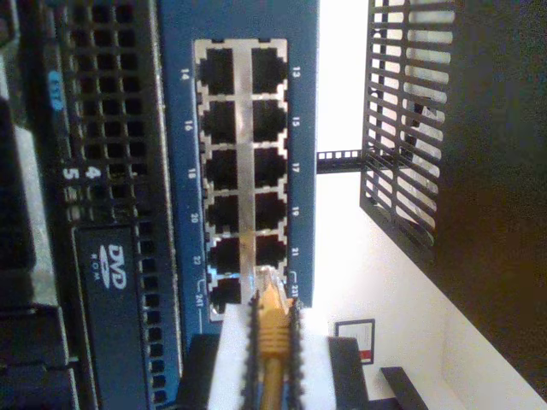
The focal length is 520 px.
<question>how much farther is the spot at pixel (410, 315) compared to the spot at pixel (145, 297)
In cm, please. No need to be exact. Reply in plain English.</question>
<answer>Depth difference is 358 centimeters.</answer>
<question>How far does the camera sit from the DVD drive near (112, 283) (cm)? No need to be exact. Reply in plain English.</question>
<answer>15 centimeters or so.</answer>
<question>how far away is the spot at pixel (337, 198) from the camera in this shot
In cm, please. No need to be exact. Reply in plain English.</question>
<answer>Roughly 311 centimeters from the viewpoint.</answer>
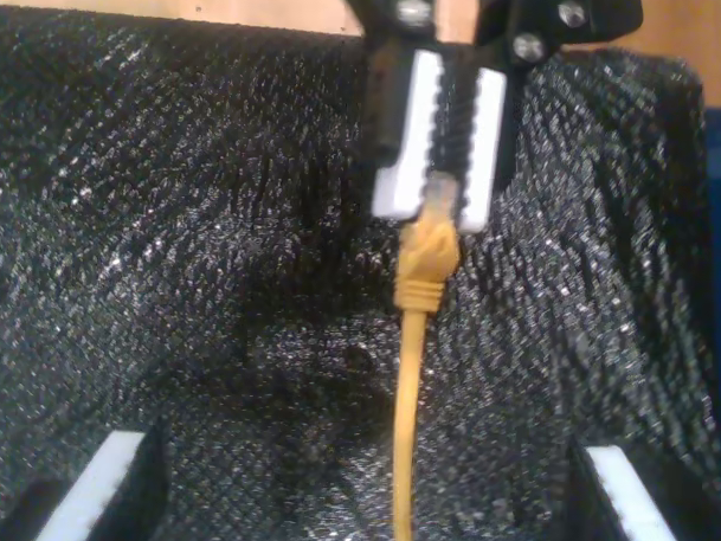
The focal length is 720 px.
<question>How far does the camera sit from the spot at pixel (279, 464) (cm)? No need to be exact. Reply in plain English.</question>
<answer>42 centimeters or so.</answer>
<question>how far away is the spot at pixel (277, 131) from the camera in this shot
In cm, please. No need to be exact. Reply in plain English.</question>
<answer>Roughly 46 centimeters from the viewpoint.</answer>
